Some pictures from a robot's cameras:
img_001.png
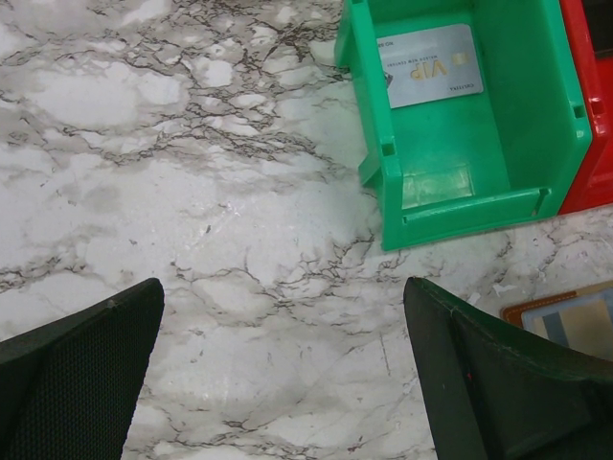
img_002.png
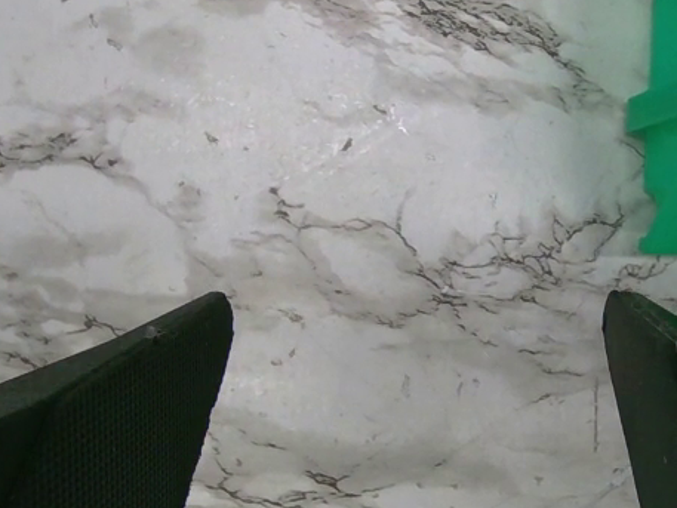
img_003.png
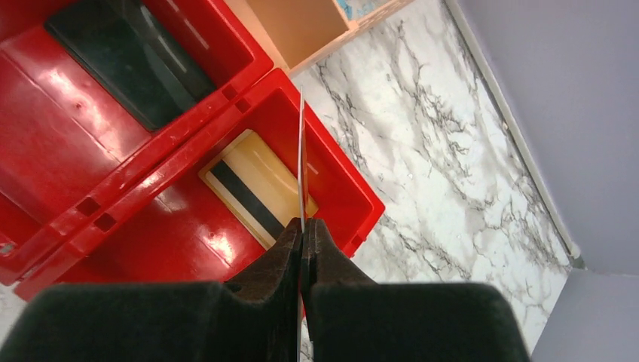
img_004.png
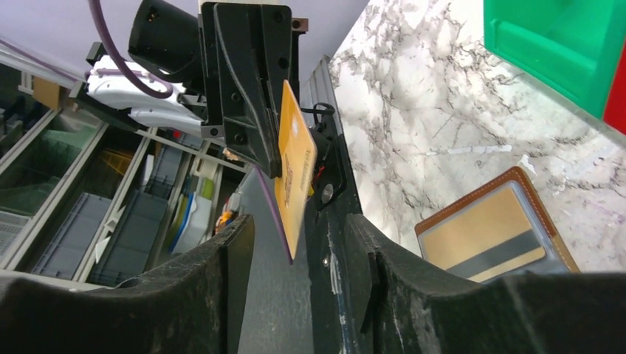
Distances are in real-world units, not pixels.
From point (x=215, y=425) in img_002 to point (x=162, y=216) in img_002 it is 0.089 m.
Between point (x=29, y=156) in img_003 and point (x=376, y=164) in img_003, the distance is 0.266 m.
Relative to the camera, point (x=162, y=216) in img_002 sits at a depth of 0.278 m.
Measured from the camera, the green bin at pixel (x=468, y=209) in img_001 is 0.262 m away.
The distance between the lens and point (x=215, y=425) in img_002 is 0.282 m.
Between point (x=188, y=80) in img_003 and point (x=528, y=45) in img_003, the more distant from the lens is point (x=528, y=45) in img_003.
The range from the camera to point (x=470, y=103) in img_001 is 0.310 m.
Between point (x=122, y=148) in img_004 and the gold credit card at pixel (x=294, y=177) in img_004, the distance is 2.853 m.
